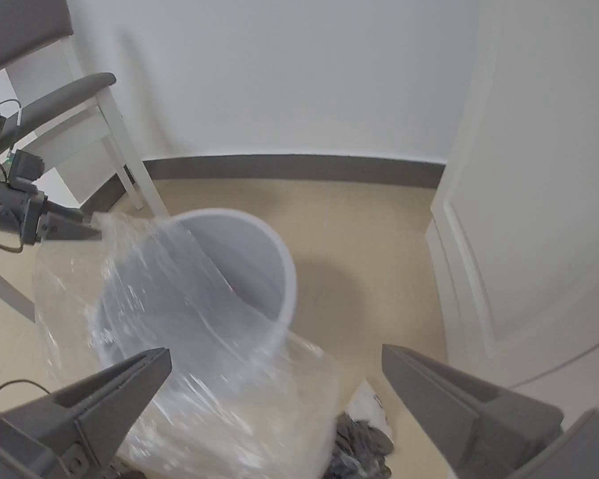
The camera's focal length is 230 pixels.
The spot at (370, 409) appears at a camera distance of 0.28 meters.
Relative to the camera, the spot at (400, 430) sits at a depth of 0.29 meters.
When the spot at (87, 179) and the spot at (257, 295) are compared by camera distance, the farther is the spot at (87, 179).
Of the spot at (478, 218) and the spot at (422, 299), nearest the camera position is the spot at (478, 218).
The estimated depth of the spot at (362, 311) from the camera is 0.44 meters.
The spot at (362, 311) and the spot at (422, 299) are 0.13 meters apart.
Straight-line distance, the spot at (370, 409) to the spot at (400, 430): 0.09 meters.
